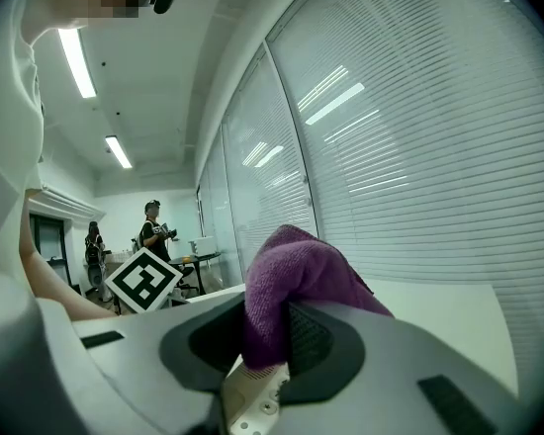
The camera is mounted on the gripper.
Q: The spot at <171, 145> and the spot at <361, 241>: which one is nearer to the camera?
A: the spot at <361, 241>
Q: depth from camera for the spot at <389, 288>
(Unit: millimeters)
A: 376 millimeters
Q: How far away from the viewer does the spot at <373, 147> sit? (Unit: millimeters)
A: 427 millimeters
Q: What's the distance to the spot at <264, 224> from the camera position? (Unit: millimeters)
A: 1072 millimeters
